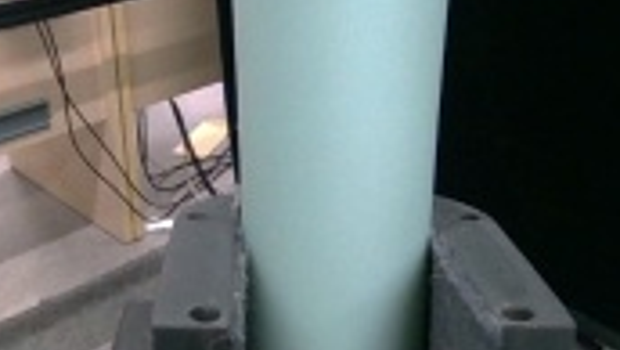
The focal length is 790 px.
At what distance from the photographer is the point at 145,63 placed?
5.812 ft

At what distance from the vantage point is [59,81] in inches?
64.30

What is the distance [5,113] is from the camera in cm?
157.4

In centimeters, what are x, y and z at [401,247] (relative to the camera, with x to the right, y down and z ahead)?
(1.0, 0.8, 9.1)

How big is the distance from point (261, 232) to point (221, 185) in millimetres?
2028

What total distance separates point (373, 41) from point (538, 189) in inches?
39.21

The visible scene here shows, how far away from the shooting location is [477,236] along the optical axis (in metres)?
0.097

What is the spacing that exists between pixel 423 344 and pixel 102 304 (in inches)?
67.32

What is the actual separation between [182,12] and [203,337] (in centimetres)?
179.1

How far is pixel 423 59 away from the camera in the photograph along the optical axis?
89 mm

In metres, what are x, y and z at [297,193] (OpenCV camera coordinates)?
(-0.002, 0.002, 0.087)

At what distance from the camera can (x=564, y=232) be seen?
1.034 m

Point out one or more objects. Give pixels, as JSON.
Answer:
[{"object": "green-handled wire whisk", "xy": [344, 146]}]

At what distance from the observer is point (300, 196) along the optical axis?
0.286 ft

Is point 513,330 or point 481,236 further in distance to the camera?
point 481,236

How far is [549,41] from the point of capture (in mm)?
958
